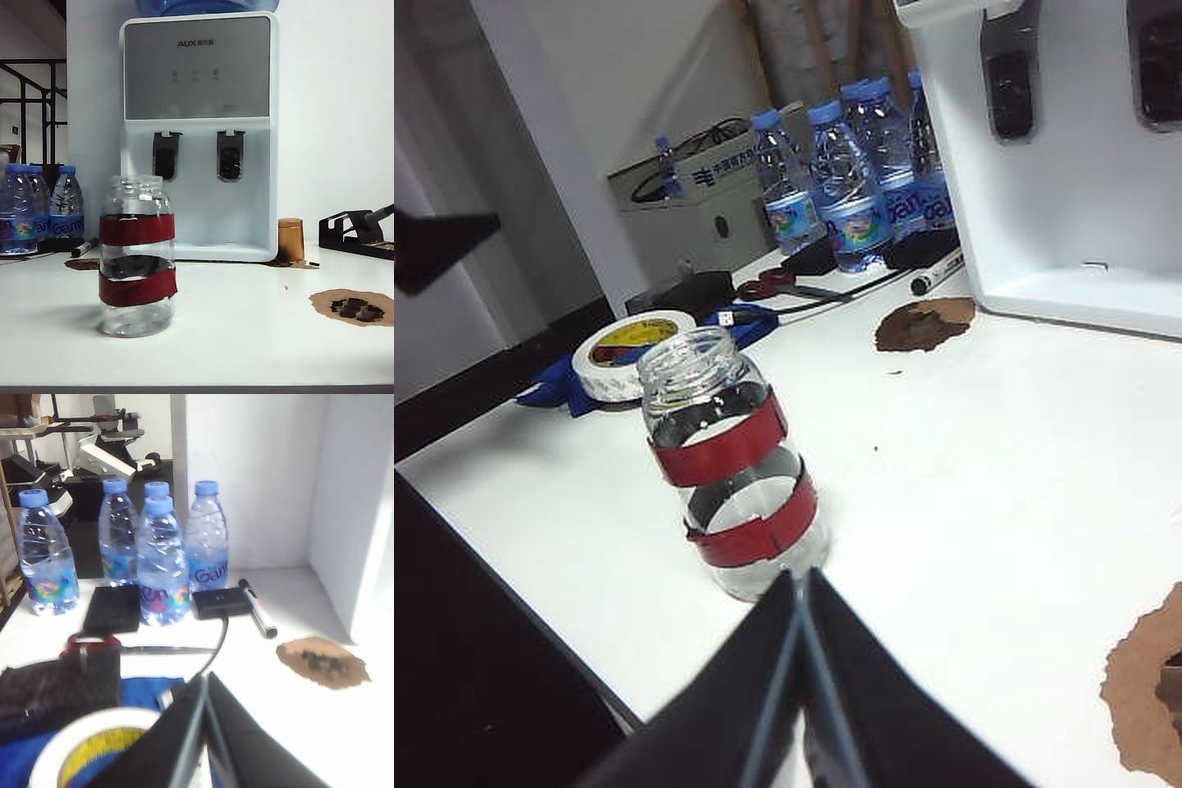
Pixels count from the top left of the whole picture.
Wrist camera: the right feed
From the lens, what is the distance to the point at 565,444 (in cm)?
61.9

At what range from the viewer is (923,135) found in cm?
75.9

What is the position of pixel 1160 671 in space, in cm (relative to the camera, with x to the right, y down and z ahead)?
(12.9, 9.6, 26.0)

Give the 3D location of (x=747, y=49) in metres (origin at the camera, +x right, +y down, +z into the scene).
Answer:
(-0.127, -1.085, 2.362)

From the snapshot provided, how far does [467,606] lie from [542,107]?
1.44m

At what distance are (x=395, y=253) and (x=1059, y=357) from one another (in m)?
0.41

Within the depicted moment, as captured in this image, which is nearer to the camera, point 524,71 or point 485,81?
point 524,71

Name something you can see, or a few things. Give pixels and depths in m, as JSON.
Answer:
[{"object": "bottle", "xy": [731, 468], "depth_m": 0.312}]

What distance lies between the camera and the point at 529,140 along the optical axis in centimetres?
405.1

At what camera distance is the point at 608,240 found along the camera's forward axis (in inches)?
92.69

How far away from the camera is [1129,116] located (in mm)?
429

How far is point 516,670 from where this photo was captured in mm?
1724

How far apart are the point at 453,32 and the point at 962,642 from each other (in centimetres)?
433.7

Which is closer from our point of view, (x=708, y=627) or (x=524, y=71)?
(x=708, y=627)

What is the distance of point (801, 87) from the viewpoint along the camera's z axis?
228.7 cm

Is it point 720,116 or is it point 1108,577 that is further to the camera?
point 720,116

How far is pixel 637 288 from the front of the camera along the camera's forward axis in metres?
2.38

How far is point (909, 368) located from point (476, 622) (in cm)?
179.1
